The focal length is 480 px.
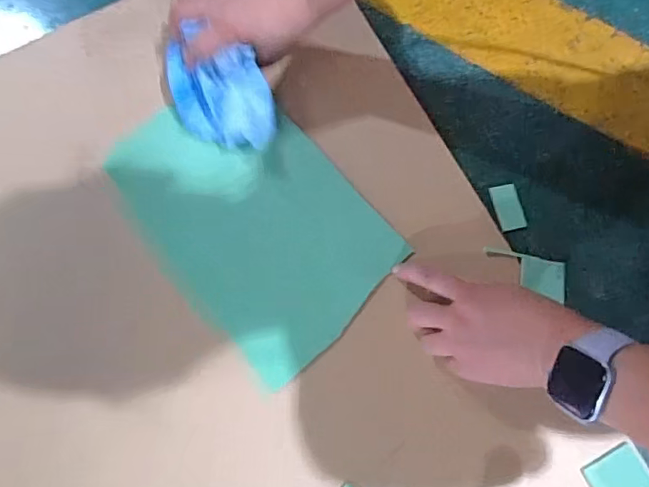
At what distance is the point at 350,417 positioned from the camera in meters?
0.417

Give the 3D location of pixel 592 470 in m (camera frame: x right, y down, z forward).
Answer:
(0.226, 0.192, 0.407)

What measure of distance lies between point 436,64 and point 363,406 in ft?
1.120

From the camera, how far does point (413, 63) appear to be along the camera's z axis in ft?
1.607

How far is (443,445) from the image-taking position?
414 millimetres

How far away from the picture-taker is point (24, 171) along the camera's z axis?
1.468 feet

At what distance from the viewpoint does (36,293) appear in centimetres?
44.2

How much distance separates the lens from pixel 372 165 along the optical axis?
463 mm

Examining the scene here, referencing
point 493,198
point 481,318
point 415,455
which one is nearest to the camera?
point 481,318

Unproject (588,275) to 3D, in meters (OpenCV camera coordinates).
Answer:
(0.245, 0.030, 0.447)

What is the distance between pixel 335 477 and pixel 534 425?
0.581 ft

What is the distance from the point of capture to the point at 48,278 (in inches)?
17.52

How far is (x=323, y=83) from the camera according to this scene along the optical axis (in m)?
0.476

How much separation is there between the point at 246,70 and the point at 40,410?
0.347 m

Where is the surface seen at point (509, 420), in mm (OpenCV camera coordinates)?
(160, 154, 419)

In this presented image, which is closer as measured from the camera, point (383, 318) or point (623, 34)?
point (383, 318)

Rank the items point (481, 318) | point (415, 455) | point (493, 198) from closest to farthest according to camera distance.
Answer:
point (481, 318) < point (415, 455) < point (493, 198)

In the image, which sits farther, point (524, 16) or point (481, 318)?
point (524, 16)

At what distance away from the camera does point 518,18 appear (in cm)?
50.6

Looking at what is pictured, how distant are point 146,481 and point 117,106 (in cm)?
34.3

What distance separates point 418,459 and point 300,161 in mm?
285

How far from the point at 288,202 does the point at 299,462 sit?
227 millimetres

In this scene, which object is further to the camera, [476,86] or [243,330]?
[476,86]
